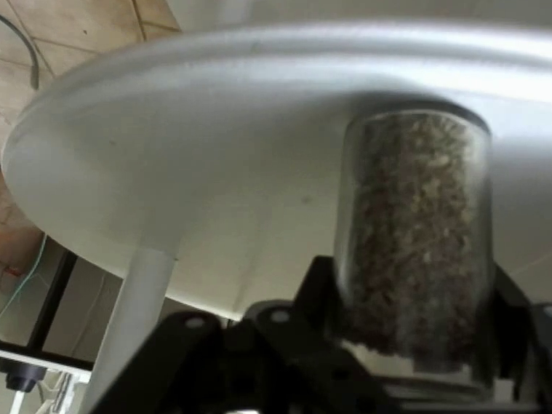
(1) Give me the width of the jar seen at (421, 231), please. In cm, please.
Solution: 4.2 cm
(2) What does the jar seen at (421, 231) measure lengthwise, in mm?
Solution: 73 mm
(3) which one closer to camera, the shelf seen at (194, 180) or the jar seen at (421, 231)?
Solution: the jar
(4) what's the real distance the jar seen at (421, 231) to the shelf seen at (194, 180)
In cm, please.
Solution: 12.8 cm
